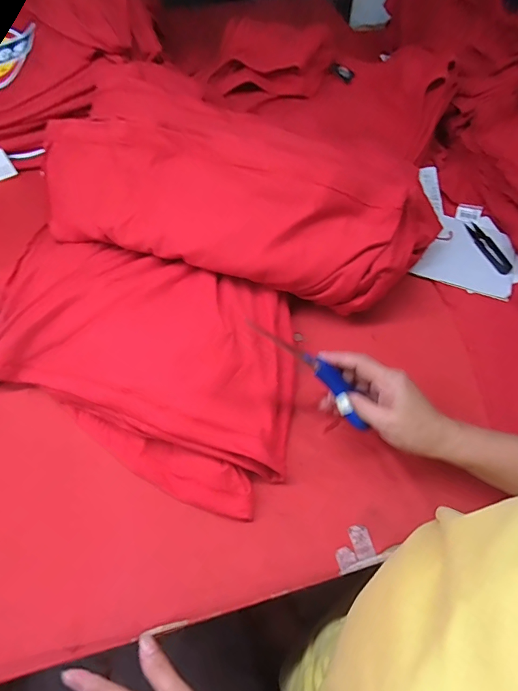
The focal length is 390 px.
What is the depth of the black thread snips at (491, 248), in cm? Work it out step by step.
Edge pixels: (467, 223), (508, 274)
Physical span ≈ 9.4 cm
Span in pixels = √((508 − 467)² + (274 − 223)²) = 65 px
Distance from the camera = focal length × physical span / span in pixels = 390 × 9.4 / 65 = 56.4 cm
